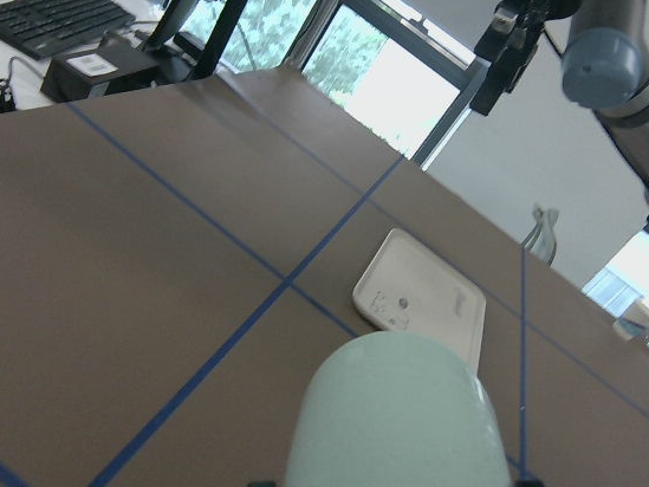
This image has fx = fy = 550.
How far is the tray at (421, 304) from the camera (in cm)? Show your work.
Physical size: about 23.4 cm
Edge pixels: (367, 265), (481, 337)
Size in pixels = sqrt((481 - 367)^2 + (337 - 265)^2) = 135 px
Distance = focal length * physical size / size in pixels = 550 * 23.4 / 135 = 95.3 cm
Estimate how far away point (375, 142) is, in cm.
142.1
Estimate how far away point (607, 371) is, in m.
1.133
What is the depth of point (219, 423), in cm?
51.1
